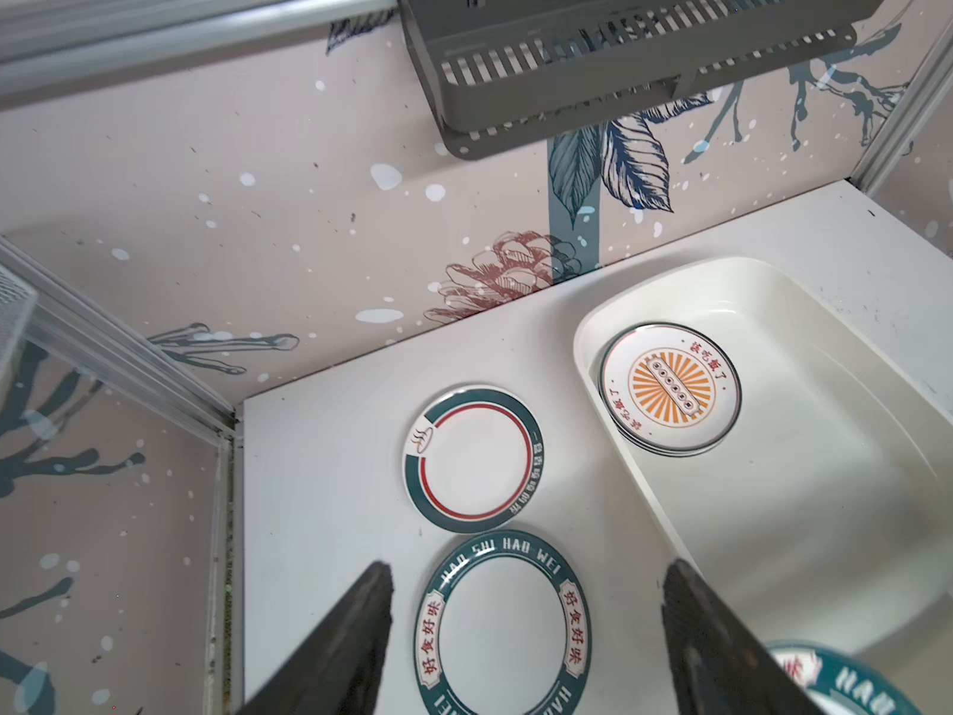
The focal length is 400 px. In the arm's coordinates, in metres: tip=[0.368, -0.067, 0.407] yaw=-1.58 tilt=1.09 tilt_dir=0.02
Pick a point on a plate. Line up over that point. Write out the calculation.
Plate: pixel (474, 445)
Spot straight below the gripper: (546, 642)
Error right in the picture ≈ -0.086 m
Error up in the picture ≈ 0.200 m
Picture right, in the arm's axes = (cos(yaw), sin(yaw)) = (cos(-1.58), sin(-1.58)) = (-0.009, -1.000)
Picture up, in the arm's axes = (-sin(yaw), cos(yaw)) = (1.000, -0.009)
Move = error right × picture right + error up × picture up = -0.086 × (-0.009, -1.000) + 0.200 × (1.000, -0.009) = (0.201, 0.084) m
New position = tip + move = (0.368, -0.067) + (0.201, 0.084) = (0.569, 0.017) m
Length of the move = √(0.201² + 0.084²) = 0.218 m
Already lined up (within 0.02 m)? 0.218 ≥ 0.02, so no
